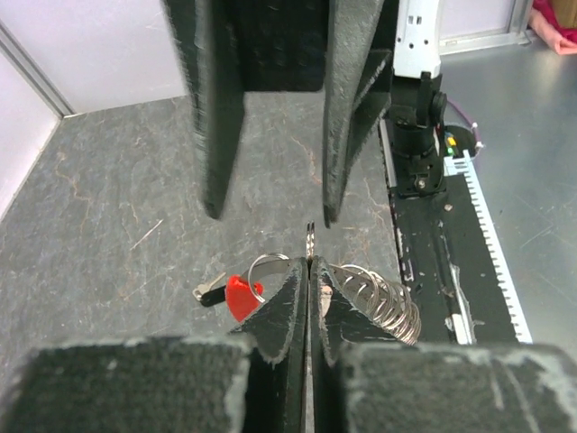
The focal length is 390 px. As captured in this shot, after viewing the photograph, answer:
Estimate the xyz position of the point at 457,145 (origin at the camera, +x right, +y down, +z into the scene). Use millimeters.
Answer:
(271, -113, 605)

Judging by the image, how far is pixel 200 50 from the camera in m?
0.136

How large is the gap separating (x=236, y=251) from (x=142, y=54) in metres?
0.527

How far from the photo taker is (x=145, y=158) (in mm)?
765

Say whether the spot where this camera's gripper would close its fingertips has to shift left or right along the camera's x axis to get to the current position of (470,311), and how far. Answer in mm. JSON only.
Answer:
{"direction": "right", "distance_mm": 206}

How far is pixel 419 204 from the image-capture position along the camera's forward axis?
21.82 inches

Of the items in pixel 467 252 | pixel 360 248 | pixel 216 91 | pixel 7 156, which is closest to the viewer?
pixel 216 91

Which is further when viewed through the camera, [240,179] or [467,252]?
[240,179]

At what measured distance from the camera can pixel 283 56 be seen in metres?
0.177

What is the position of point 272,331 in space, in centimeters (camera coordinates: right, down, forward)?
(-0.3, 2.4, 8.0)

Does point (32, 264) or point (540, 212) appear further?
point (32, 264)

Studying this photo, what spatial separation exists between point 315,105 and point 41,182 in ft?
1.822

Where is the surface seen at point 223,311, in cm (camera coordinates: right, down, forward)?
(-8.7, 12.7, 52.7)

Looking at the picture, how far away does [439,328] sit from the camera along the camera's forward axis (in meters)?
0.446

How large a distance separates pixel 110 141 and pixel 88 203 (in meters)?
0.168

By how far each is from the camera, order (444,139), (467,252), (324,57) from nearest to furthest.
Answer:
(324,57), (467,252), (444,139)

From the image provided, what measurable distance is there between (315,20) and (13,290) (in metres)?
0.680

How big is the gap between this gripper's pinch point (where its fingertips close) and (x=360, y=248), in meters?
0.399

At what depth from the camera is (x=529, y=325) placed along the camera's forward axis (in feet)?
1.381

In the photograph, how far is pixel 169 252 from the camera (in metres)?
0.611

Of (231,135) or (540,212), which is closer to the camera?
(231,135)

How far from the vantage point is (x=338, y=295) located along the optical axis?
10.2 cm

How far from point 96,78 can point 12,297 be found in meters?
0.508

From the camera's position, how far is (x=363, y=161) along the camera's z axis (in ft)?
2.073

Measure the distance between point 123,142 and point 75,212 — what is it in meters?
0.180

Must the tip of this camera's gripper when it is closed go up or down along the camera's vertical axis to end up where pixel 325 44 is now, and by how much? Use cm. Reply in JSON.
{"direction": "up", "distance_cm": 9.5}

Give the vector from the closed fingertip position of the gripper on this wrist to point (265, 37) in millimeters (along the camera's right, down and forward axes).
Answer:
(-18, -97, 22)
